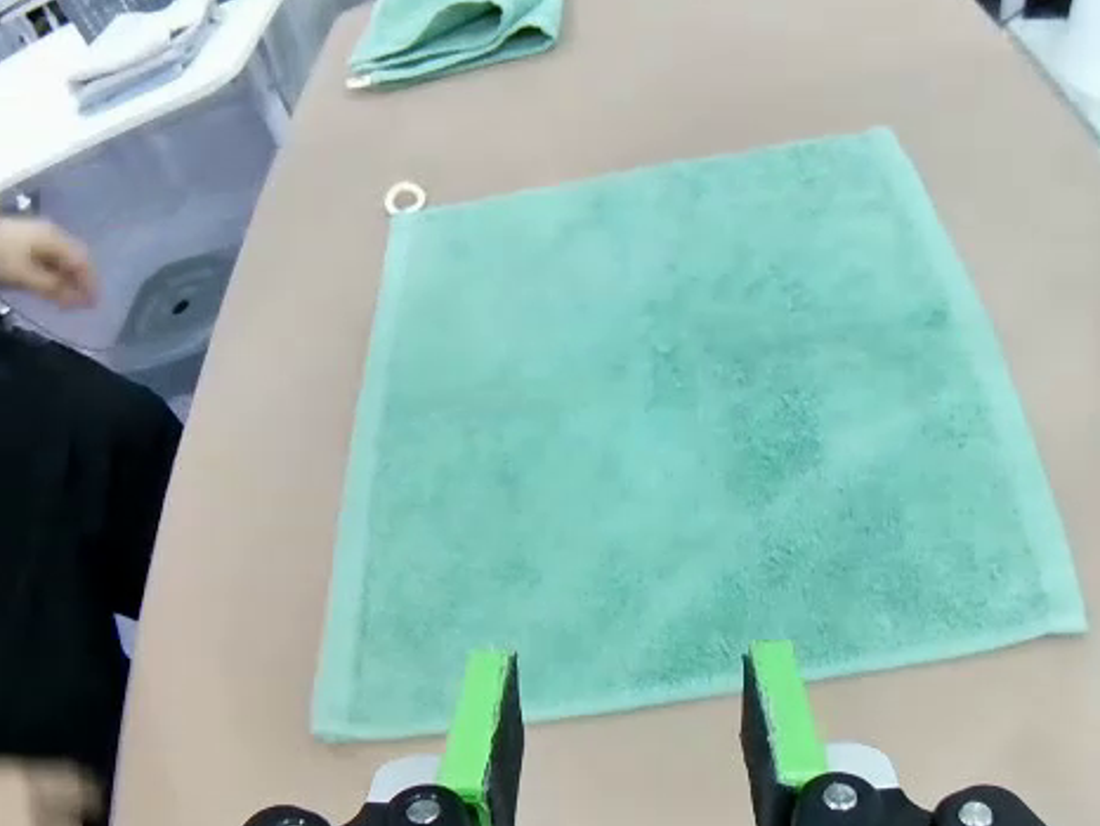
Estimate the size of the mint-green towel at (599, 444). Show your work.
Physical size: about 33.8 cm
Edge pixels: (346, 486), (1008, 378)
Size in the image = sqrt((1008 - 346)^2 + (486 - 378)^2) = 671 px
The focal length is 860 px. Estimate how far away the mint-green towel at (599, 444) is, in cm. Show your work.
Distance = focal length * physical size / size in the image = 860 * 33.8 / 671 = 43.3 cm
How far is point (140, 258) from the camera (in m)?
2.203
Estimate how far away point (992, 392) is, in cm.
39.1
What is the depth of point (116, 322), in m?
2.035
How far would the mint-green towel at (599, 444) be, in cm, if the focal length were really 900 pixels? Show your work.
Distance = focal length * physical size / size in the image = 900 * 33.8 / 671 = 45.3 cm
